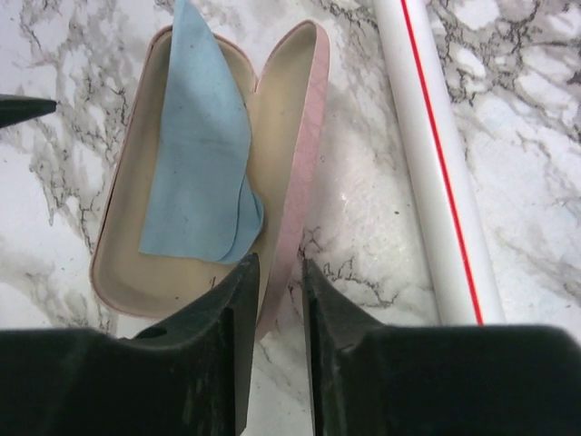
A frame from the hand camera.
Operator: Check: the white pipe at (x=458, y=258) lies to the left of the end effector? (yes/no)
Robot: No
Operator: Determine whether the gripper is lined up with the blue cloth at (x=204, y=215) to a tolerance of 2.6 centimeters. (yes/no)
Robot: No
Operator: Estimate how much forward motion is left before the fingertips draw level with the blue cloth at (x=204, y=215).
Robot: About 4.7 centimeters
